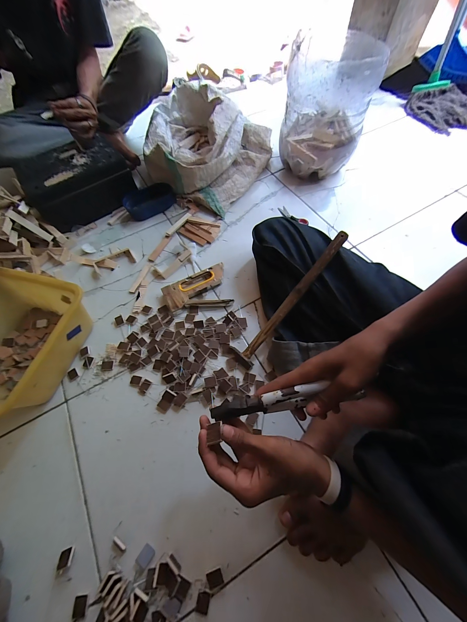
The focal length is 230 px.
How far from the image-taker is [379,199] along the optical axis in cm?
79.3

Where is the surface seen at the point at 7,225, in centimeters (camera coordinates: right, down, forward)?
(-57.9, -21.8, 58.8)

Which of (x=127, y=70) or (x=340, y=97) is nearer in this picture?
(x=340, y=97)

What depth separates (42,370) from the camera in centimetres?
44.4

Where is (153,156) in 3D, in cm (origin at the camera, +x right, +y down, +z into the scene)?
(-23.6, -45.9, 68.1)

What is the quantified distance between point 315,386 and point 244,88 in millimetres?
1525

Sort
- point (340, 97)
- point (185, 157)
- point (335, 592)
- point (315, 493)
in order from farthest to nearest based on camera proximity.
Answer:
point (185, 157), point (340, 97), point (335, 592), point (315, 493)

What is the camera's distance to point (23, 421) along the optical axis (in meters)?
0.466

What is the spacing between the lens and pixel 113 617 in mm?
322

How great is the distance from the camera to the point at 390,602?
1.069 feet

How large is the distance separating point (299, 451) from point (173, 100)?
1126 millimetres

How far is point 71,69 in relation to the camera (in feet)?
2.436

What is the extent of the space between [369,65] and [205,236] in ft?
1.755

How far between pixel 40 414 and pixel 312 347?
1.858 ft

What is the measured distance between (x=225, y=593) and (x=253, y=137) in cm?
111.3

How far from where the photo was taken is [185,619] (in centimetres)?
32.6

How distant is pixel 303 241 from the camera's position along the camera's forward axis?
474mm

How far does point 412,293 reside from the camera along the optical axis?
395 millimetres

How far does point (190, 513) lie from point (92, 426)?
0.247 m

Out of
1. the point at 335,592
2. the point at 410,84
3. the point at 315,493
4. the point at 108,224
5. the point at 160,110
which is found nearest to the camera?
the point at 315,493

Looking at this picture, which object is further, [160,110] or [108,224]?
[160,110]

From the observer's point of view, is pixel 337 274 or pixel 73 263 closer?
pixel 337 274

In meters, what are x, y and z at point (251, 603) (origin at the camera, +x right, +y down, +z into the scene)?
(0.025, 0.423, 0.331)
